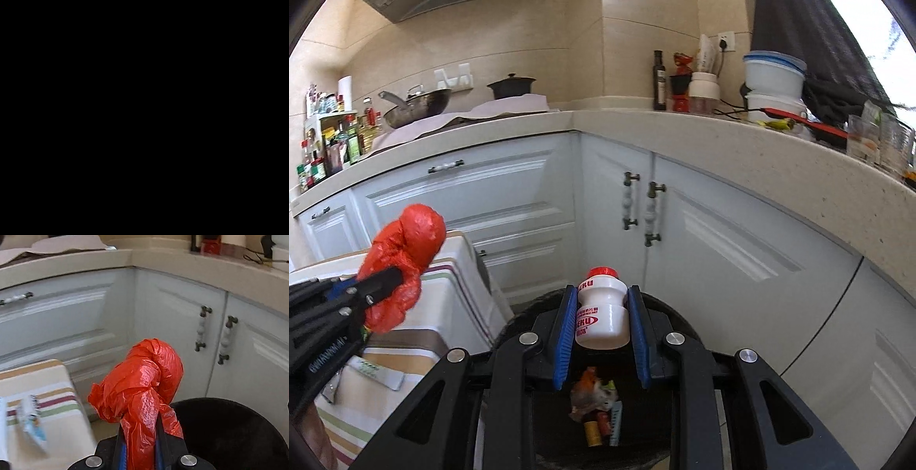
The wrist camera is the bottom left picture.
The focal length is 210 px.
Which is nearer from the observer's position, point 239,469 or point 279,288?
point 279,288

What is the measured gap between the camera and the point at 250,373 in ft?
1.361

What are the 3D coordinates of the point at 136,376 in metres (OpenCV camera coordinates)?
(-0.005, 0.013, 0.114)

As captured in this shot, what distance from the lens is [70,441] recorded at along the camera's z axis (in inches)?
8.50

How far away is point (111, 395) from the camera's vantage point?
0.113m

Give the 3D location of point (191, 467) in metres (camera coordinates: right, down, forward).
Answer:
(0.018, 0.043, 0.068)

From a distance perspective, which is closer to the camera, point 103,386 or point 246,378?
point 103,386

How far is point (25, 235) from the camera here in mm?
851

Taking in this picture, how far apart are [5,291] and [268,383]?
2.414ft

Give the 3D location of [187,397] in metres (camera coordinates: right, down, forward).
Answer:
(0.139, 0.143, 0.639)

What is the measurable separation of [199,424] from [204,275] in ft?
1.059

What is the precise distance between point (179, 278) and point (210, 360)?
0.233 meters

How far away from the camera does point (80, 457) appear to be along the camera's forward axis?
19.8 cm

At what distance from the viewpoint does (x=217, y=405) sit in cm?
38.2

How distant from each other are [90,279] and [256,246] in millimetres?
754

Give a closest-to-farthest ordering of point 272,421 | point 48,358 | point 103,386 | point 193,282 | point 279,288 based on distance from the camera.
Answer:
1. point 103,386
2. point 279,288
3. point 272,421
4. point 193,282
5. point 48,358

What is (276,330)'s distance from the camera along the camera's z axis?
0.335m

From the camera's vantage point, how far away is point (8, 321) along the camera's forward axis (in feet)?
1.808

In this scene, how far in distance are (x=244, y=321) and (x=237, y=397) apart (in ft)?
0.607

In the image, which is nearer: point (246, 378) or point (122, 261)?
point (246, 378)

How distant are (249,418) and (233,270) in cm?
29.1

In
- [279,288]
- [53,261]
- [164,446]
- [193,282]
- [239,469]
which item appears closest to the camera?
[164,446]

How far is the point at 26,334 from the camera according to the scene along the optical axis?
0.606 metres
